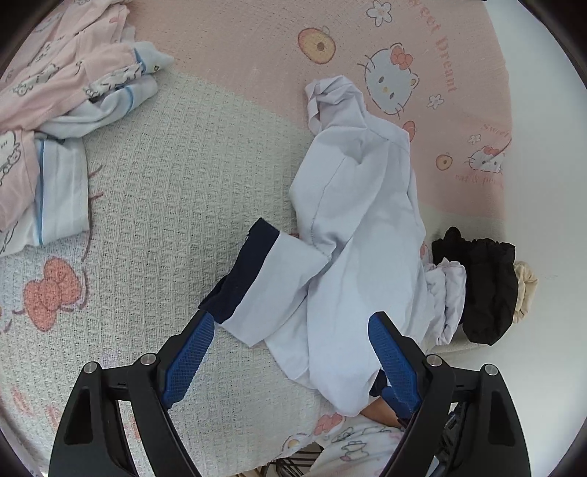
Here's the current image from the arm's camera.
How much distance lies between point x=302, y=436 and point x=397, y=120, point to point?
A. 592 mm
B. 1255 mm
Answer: A
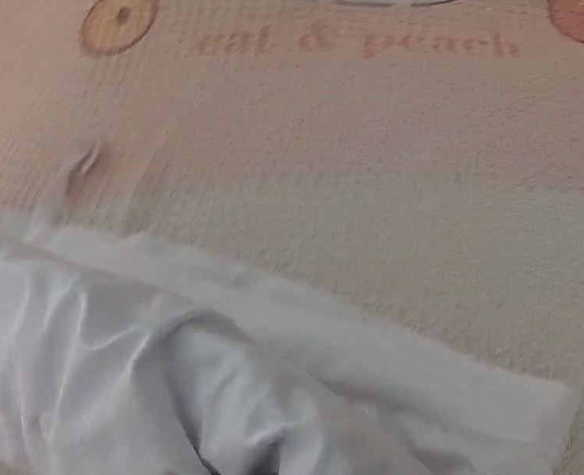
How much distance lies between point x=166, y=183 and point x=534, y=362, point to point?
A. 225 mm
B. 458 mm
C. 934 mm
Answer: A
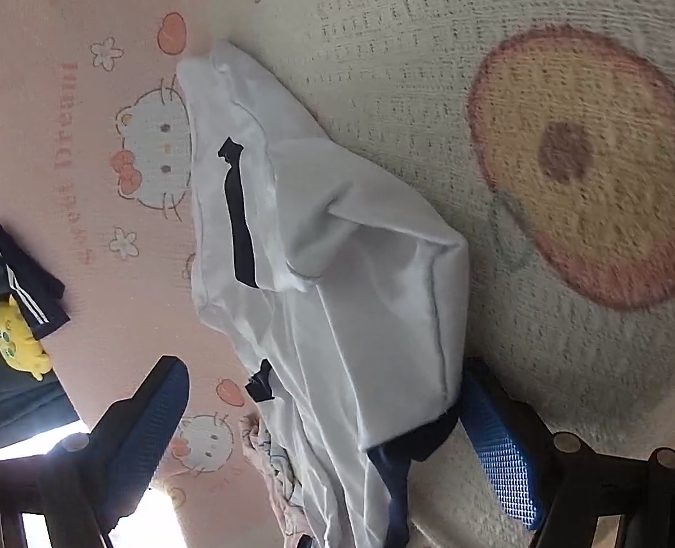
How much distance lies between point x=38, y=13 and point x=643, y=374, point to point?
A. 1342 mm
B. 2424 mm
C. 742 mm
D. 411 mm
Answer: C
